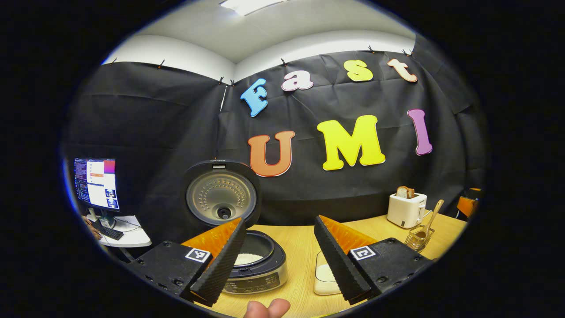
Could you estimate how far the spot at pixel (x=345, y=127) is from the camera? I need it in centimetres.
Depth: 62.4 centimetres.
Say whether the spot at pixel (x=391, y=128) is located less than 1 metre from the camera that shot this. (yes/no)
Yes.
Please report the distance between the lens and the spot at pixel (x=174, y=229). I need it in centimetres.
I'd estimate 59.1 centimetres.
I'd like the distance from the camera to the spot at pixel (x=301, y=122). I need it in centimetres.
Approximately 74.1 centimetres.
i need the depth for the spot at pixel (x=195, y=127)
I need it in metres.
Estimated at 0.809 metres.
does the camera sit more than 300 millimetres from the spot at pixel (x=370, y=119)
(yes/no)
Yes.
